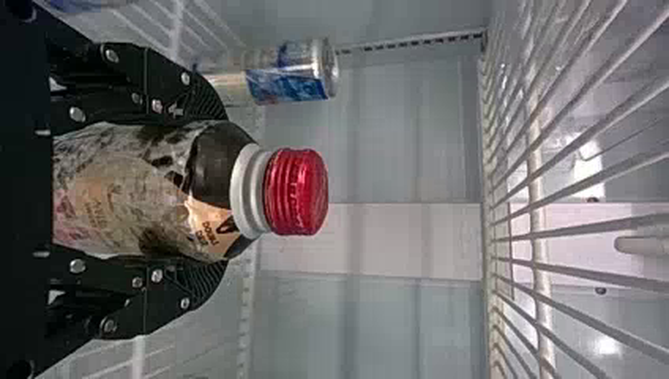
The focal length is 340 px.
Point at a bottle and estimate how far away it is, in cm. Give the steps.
Location: (166, 191)
Edges: (190, 123), (190, 256)
Size in pixels = 256 - 123 = 133 px
Physical size ≈ 5.4 cm
Distance from the camera = focal length · physical size / size in pixels = 340 · 5.4 / 133 = 13.8 cm
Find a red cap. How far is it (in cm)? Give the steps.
Location: (295, 171)
Edges: (295, 150), (295, 234)
Size in pixels = 234 - 150 = 84 px
Physical size ≈ 3.3 cm
Distance from the camera = focal length · physical size / size in pixels = 340 · 3.3 / 84 = 13.4 cm
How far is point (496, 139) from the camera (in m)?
0.34
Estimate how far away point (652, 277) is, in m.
0.32
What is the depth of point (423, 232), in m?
0.38
